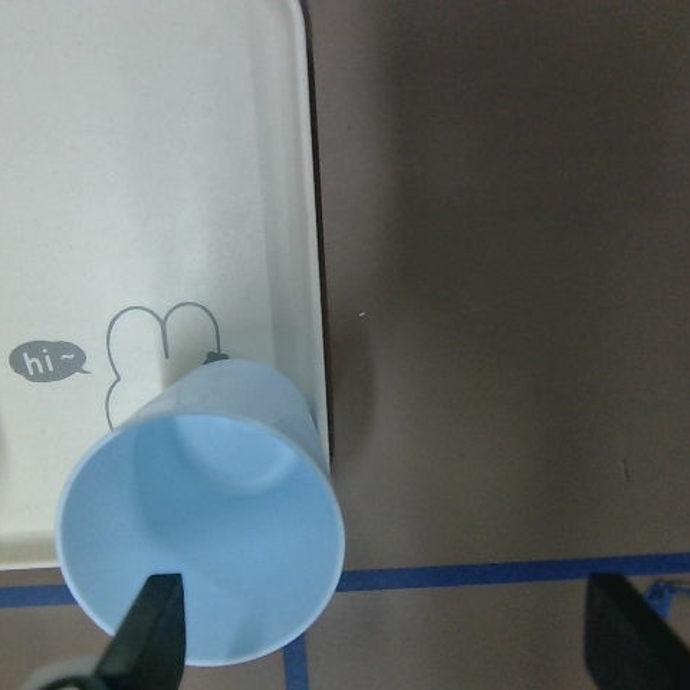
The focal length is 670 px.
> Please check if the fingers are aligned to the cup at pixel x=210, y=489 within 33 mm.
no
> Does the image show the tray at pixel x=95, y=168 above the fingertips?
Yes.
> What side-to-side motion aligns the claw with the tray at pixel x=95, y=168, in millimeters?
98 mm left, roughly.
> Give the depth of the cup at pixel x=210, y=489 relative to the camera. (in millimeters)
Depth: 255 mm.
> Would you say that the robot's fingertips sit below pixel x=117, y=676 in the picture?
No.
